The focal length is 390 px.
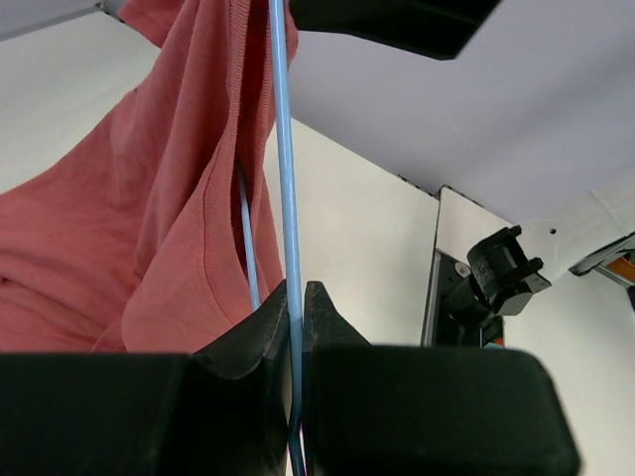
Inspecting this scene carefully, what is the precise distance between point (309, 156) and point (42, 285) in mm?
431

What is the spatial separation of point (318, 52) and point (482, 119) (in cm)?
30.3

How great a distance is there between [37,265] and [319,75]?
0.534 metres

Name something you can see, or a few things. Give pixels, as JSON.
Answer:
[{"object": "bar", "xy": [288, 149]}, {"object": "shirt", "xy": [169, 198]}]

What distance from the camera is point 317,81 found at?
2.291 ft

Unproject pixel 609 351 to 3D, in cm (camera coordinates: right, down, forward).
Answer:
(49.9, 18.2, 64.6)

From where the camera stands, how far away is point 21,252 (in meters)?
0.351

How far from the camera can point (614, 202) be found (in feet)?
1.264

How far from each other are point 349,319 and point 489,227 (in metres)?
0.402

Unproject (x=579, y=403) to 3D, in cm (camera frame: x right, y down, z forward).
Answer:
(37.8, 22.6, 54.3)

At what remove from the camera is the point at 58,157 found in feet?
1.494

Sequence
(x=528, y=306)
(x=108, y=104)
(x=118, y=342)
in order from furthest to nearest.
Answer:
(x=528, y=306) > (x=108, y=104) > (x=118, y=342)

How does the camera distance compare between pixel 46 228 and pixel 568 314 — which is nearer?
pixel 46 228

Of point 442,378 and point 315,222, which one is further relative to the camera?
point 315,222

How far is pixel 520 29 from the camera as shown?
556 mm

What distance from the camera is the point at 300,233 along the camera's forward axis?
53.4 cm

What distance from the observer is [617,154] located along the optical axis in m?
0.629

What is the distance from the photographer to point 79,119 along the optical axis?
1.661ft
